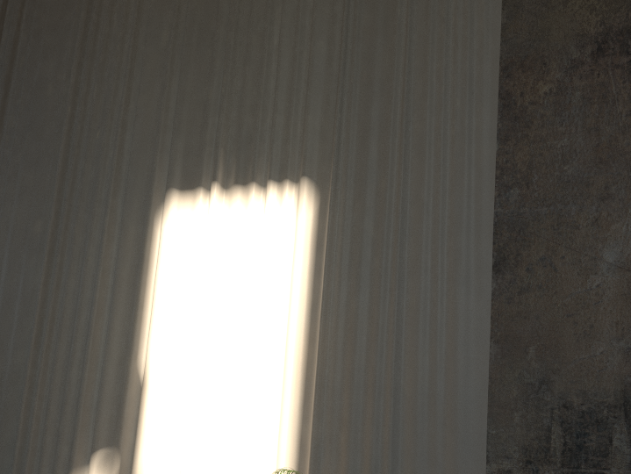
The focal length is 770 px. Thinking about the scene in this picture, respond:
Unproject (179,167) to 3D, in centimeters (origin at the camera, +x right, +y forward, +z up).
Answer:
(-150, 875, 75)

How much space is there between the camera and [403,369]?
23.1 ft

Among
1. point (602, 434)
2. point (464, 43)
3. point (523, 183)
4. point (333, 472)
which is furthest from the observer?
point (464, 43)

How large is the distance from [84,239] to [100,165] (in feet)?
2.88

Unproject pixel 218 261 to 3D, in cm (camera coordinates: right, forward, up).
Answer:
(-102, 821, -26)

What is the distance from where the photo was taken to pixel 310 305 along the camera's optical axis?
762 centimetres

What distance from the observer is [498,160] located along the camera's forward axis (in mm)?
7575

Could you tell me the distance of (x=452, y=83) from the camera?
25.8 feet

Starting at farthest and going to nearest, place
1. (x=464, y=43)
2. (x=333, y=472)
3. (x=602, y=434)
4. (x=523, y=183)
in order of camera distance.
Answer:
(x=464, y=43) → (x=523, y=183) → (x=333, y=472) → (x=602, y=434)

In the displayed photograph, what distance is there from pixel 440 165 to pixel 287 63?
219 centimetres

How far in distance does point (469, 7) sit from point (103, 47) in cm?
441

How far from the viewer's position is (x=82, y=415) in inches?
319

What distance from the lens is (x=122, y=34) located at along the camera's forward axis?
9734 millimetres

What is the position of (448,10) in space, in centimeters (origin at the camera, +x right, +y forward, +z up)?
(133, 815, 222)

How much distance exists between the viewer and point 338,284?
24.8 feet

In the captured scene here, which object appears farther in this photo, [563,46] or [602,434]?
[563,46]

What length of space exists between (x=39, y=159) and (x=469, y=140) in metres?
5.20

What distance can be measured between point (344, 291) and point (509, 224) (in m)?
1.67

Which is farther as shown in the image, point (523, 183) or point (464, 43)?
point (464, 43)

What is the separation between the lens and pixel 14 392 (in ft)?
28.2

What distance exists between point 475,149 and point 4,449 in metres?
5.98

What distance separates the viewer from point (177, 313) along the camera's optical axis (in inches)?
321

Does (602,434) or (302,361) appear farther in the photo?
(302,361)
